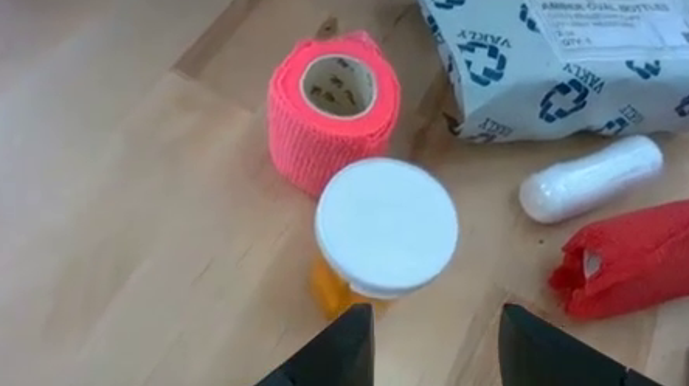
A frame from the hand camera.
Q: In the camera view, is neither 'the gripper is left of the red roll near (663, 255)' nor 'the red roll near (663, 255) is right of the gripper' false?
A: Yes.
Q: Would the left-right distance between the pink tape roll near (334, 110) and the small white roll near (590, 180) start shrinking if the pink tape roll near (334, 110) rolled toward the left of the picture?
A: No.
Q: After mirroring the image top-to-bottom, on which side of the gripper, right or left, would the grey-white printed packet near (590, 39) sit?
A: Right.
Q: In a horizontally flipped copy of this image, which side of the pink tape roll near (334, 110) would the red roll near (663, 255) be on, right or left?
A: Left.
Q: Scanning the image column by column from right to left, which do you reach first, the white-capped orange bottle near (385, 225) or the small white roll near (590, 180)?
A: The small white roll.
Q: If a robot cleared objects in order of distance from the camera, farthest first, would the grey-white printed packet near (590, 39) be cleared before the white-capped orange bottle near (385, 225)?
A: Yes.
